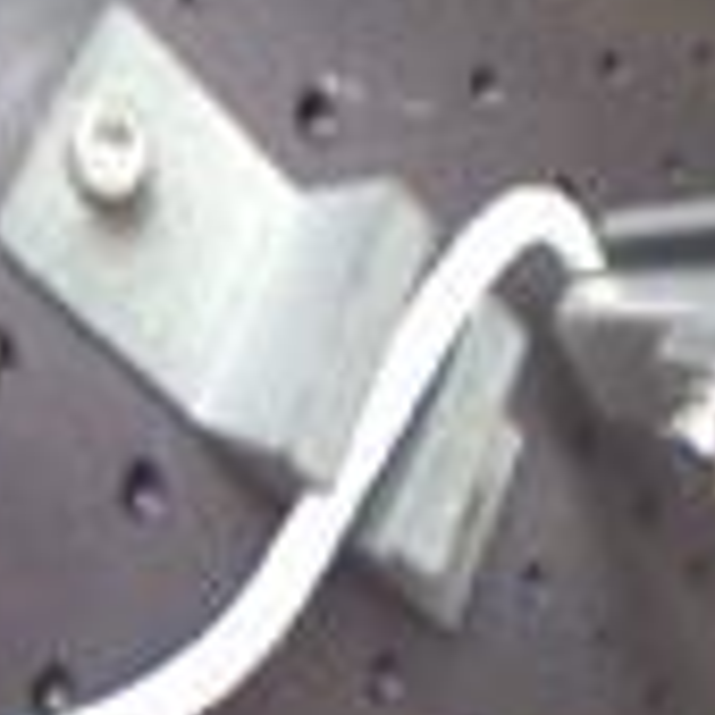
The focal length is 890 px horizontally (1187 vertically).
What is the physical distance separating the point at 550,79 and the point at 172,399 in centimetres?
8.4

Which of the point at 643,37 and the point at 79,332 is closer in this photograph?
the point at 79,332

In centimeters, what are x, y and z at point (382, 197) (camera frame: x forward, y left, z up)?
(10.7, -0.3, 1.5)

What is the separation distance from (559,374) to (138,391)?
8.1 cm

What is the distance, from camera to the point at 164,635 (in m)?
0.122

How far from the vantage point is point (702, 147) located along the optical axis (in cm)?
18.6

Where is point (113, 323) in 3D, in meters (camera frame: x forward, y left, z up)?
(0.113, 0.032, 0.003)

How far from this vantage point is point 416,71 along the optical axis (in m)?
0.142

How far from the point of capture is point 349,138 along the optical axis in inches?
5.33

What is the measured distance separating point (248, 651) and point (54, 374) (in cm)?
3.7

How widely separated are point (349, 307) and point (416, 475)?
20 mm

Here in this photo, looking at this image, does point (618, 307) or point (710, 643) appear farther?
point (710, 643)

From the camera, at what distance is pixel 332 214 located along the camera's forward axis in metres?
0.116

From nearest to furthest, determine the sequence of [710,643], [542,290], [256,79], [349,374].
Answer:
[349,374] → [256,79] → [542,290] → [710,643]

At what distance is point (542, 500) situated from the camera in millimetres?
162

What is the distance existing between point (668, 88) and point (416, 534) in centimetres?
10.8

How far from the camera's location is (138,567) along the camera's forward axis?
119mm

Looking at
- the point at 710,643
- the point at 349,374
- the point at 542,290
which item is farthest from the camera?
the point at 710,643

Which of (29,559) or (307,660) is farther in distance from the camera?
(307,660)

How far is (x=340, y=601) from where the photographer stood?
0.138 m

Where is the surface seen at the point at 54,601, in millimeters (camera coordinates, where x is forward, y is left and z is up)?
(113, 41, -25)

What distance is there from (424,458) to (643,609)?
92 millimetres

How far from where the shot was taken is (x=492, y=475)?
0.490 ft
